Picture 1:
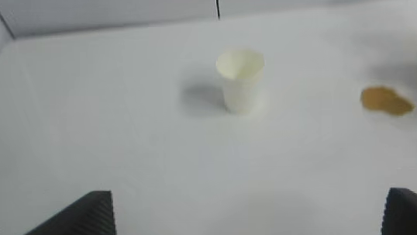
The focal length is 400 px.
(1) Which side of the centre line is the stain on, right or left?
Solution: right
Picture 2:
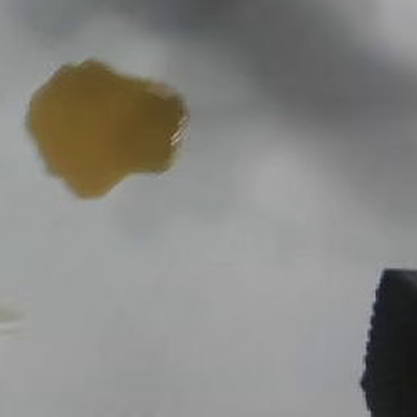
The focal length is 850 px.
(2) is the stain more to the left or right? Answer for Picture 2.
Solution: left
